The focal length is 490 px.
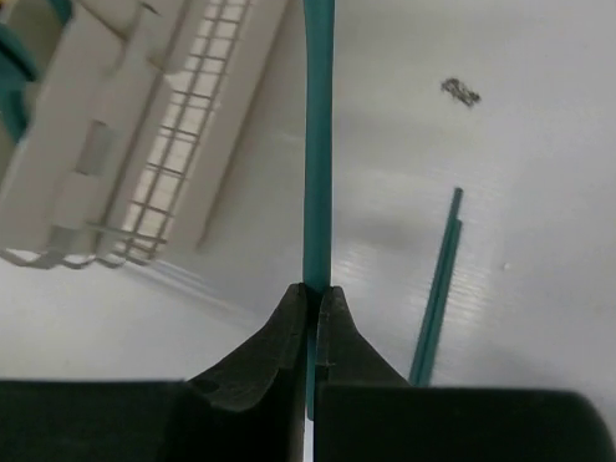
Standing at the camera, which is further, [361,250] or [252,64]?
[252,64]

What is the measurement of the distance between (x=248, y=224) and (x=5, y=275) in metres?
0.297

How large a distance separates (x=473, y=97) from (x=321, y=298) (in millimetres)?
246

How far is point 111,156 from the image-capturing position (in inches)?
11.34

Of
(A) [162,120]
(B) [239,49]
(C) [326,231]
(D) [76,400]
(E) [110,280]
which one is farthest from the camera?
(E) [110,280]

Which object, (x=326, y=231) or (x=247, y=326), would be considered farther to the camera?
(x=247, y=326)

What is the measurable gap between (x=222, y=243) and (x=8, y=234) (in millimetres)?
170

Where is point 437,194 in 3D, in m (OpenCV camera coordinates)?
(0.086, -0.024, 0.321)

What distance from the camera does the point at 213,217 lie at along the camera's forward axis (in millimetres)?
403

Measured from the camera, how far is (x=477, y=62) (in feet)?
1.070

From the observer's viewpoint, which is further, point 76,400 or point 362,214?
point 362,214

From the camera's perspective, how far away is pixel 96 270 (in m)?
0.454

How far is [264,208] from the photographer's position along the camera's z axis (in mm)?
382

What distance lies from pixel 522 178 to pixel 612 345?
10.9cm

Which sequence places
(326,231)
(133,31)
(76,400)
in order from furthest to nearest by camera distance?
1. (133,31)
2. (326,231)
3. (76,400)

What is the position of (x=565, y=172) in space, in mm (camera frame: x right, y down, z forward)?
(156, -35, 286)

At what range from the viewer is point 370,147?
35.0 cm

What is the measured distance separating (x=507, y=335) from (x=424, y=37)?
215 mm

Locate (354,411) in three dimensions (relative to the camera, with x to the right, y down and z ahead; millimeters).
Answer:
(3, 12, 32)

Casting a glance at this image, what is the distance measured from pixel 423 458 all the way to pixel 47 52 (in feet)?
0.981

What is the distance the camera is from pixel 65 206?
0.868 ft

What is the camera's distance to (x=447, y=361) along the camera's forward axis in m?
0.296

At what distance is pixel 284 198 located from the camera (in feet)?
1.232
